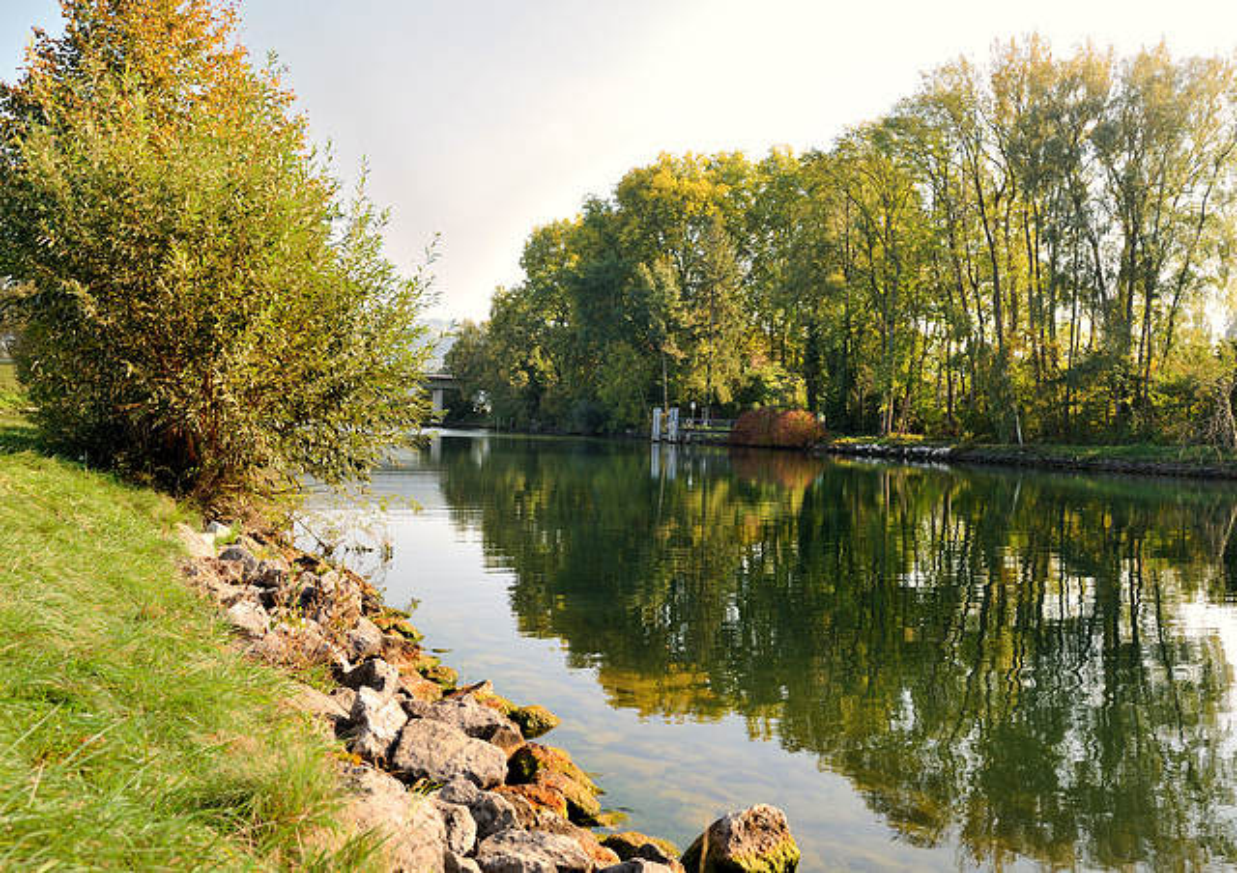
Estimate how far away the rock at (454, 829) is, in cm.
464.8
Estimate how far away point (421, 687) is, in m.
7.859
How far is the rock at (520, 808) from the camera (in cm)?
534.0
